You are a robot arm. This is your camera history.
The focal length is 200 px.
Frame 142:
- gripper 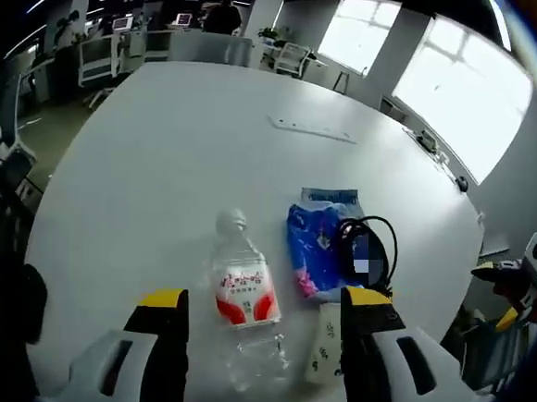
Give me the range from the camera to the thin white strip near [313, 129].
0.484 metres

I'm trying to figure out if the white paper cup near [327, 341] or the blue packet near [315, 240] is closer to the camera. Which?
the white paper cup

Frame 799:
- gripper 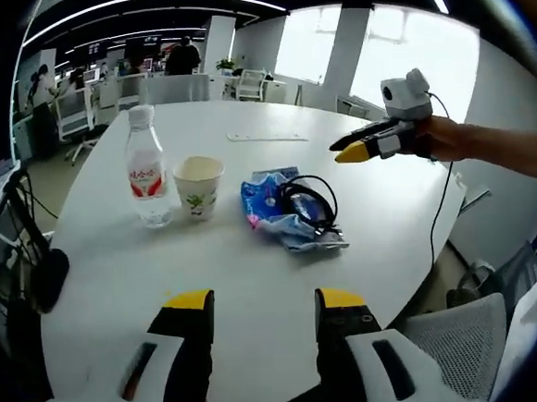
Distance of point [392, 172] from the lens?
0.630 metres

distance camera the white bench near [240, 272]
0.236 metres

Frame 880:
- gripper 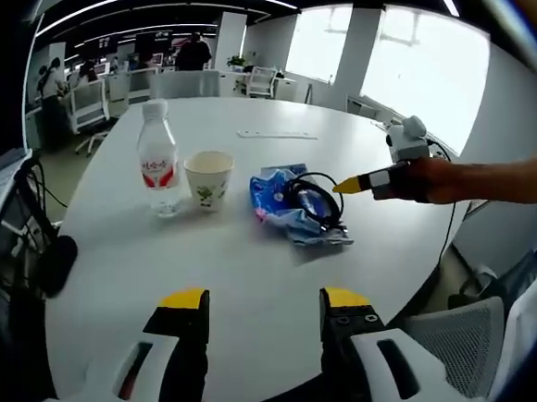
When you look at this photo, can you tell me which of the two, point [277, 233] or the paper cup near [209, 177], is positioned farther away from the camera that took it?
point [277, 233]

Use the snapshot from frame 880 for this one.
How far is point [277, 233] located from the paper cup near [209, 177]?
0.131 metres

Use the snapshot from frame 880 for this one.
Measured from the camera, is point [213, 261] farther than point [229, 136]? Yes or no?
no

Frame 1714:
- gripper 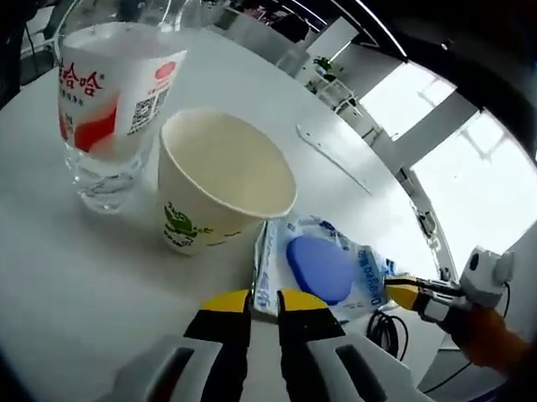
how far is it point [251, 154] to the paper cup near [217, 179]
0.029 metres

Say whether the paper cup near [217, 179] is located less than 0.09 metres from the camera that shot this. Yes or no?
no

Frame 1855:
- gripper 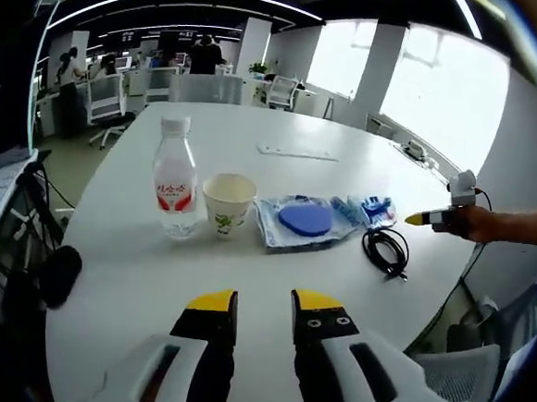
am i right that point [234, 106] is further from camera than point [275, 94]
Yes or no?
no

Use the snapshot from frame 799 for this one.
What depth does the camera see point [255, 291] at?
0.218 metres

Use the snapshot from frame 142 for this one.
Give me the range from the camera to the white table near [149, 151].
0.265 metres

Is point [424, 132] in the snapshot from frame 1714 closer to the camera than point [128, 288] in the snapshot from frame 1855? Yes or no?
no

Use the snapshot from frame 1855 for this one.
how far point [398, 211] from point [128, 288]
0.651 metres

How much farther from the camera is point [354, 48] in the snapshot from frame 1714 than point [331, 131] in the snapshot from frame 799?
3.521 metres

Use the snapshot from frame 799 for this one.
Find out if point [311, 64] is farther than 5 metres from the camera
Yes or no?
no

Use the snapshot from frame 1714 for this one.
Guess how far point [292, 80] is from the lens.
0.725 metres

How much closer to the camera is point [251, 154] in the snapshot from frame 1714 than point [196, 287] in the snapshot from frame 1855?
0.099 metres

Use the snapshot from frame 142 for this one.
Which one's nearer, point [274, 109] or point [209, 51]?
point [274, 109]

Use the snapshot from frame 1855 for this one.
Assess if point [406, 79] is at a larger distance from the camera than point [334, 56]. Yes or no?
no

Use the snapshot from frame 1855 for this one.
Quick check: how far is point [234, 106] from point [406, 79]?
2.695 metres

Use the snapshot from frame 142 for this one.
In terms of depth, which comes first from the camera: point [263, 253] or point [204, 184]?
point [263, 253]

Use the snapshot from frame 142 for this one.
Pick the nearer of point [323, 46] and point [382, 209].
point [382, 209]

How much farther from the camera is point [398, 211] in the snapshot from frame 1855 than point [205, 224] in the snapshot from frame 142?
0.272 metres

